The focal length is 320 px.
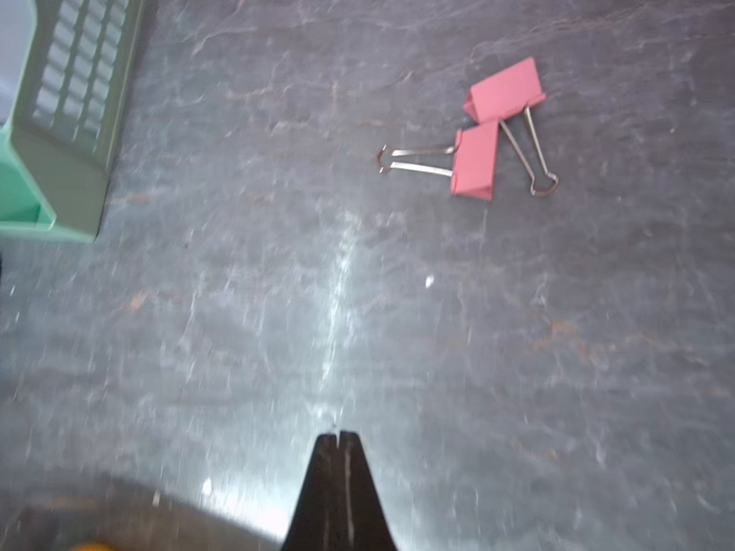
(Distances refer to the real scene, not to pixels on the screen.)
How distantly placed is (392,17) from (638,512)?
1.340 ft

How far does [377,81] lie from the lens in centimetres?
29.4

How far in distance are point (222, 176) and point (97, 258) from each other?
0.15m

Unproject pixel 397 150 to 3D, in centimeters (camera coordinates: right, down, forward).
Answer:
(2.5, -10.3, 28.2)

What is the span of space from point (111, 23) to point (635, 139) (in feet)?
1.63

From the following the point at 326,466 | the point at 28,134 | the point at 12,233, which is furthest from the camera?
the point at 12,233

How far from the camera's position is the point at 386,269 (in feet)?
0.88

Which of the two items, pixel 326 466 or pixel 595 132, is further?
pixel 595 132

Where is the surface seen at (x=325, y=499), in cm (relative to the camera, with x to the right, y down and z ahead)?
(-1.0, 4.6, 7.0)

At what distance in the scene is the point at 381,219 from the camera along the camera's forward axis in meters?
0.27

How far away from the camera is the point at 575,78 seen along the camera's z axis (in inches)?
10.85

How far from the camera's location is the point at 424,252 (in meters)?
0.27

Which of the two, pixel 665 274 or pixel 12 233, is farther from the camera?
pixel 12 233

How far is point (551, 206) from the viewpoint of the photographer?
0.858 ft

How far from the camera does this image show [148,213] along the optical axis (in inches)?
11.80

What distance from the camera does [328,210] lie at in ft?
0.92

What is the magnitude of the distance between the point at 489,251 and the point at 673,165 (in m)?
0.14

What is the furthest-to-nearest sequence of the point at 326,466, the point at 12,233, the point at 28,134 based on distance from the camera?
the point at 12,233
the point at 28,134
the point at 326,466

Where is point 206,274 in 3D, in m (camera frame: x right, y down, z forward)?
(-0.152, -0.001, 0.283)

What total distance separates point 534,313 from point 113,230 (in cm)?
39.4

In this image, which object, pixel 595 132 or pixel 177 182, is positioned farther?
pixel 177 182

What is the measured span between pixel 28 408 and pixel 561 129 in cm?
54.2

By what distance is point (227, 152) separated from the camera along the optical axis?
30.0 cm
